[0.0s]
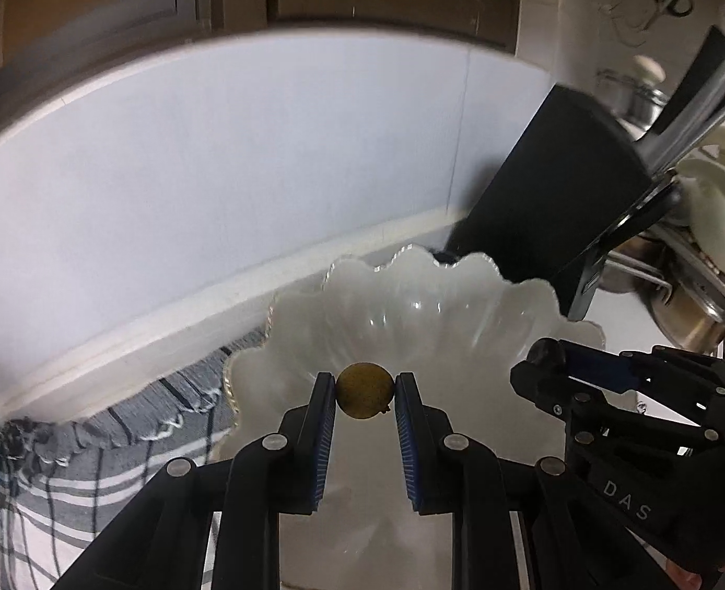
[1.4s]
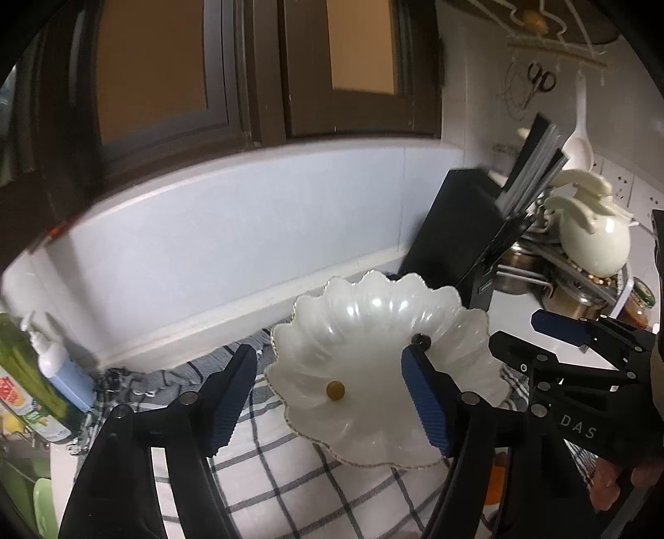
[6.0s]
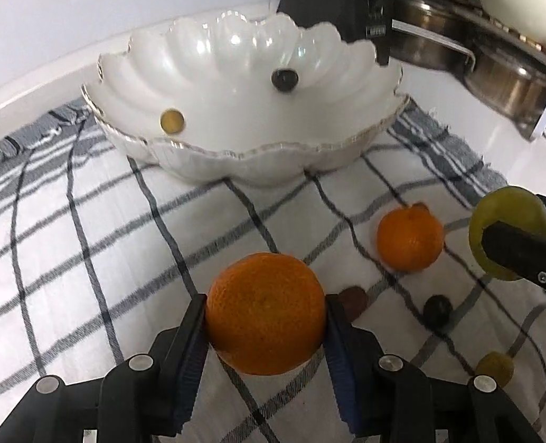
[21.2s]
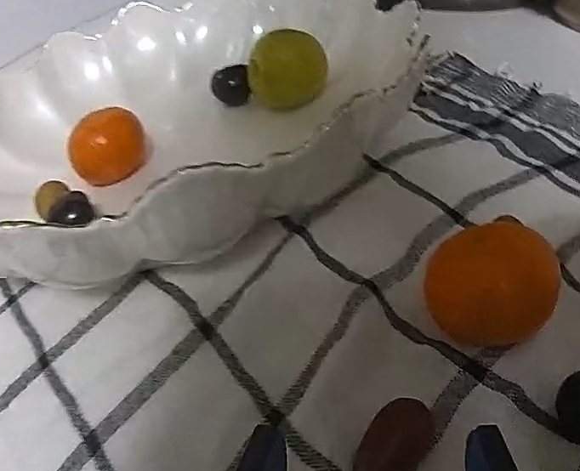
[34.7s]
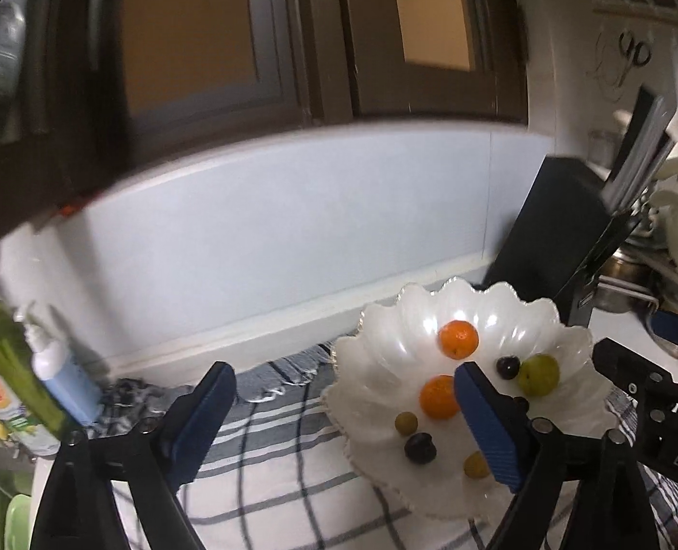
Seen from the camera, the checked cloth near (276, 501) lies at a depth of 205 mm.
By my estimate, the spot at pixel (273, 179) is 281 mm from the camera.
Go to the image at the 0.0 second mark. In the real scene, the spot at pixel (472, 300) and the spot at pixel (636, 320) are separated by 271 mm, point to point.
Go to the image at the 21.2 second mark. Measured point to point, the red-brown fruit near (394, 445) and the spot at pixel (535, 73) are 301 mm apart.
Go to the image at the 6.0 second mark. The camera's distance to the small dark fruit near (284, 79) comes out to 320 mm.
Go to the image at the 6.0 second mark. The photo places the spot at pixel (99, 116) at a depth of 203 mm.
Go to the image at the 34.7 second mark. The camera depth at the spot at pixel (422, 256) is 396 mm.
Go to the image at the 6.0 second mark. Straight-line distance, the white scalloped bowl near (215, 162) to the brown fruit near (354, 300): 116 mm.
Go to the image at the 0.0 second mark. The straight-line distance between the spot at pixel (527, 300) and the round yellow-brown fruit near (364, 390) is 201 mm.
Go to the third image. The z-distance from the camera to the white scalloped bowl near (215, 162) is 187 mm.
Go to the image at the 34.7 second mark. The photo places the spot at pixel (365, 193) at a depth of 324 mm.
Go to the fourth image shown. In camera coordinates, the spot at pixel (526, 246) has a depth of 159 mm.
